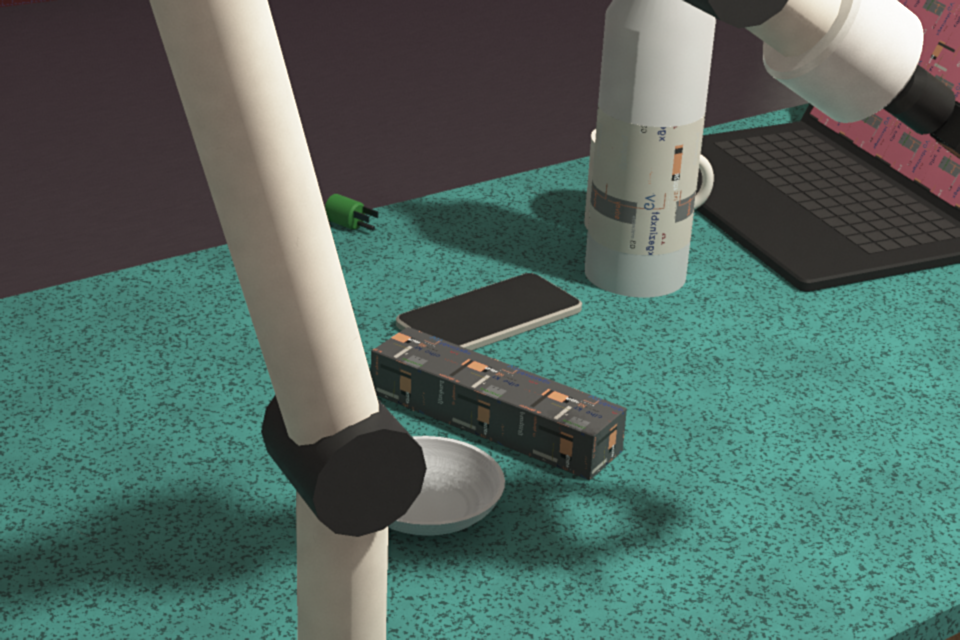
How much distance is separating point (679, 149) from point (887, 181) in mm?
355

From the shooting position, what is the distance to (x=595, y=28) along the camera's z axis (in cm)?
424.8

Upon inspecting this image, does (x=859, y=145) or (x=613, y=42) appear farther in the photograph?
(x=859, y=145)

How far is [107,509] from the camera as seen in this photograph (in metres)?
1.127

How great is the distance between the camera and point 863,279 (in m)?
1.467

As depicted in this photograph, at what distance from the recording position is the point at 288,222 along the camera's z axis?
2.502ft

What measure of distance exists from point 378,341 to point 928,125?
21.28 inches

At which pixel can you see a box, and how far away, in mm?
(499, 402), 1200 mm

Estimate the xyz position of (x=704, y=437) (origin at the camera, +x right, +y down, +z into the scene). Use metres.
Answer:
(0.165, 0.086, 1.238)

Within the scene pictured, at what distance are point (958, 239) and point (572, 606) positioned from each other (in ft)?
2.137

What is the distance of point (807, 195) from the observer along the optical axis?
1597mm

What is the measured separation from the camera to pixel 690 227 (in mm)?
1426

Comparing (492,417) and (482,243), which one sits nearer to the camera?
(492,417)

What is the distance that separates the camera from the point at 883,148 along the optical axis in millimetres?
1659

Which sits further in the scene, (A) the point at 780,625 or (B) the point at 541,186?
(B) the point at 541,186

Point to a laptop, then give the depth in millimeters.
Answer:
[844,184], 1622 millimeters

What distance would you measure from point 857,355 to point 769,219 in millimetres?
229

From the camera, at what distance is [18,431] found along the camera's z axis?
47.44 inches

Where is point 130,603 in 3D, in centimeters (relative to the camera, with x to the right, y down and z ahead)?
(-21.6, 17.5, 104.2)
